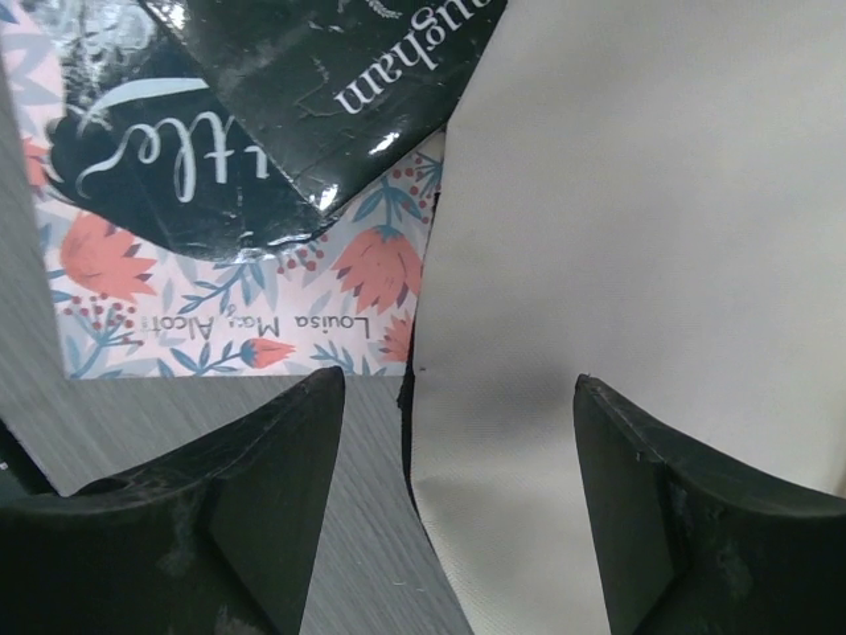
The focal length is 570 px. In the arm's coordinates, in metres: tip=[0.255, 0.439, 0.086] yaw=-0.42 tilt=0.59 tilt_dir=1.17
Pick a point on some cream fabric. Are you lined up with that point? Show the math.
Cream fabric: at (717, 152)
Going straight down, the gripper lands at: (458, 332)
Error right in the picture: about 0.077 m
Error up in the picture: about 0.058 m
Picture right, in the arm's axes = (cos(yaw), sin(yaw)) = (cos(-0.42), sin(-0.42)) = (0.913, -0.408)
Picture up, in the arm's axes = (-sin(yaw), cos(yaw)) = (0.408, 0.913)
Move = error right * picture right + error up * picture up = 0.077 * (0.913, -0.408) + 0.058 * (0.408, 0.913) = (0.094, 0.022) m
Target = tip + move = (0.255, 0.439) + (0.094, 0.022) = (0.349, 0.461) m
Distance to move = sqrt(0.094^2 + 0.022^2) = 0.097 m
Lined up (within 0.02 m)? 0.097 >= 0.02, so no
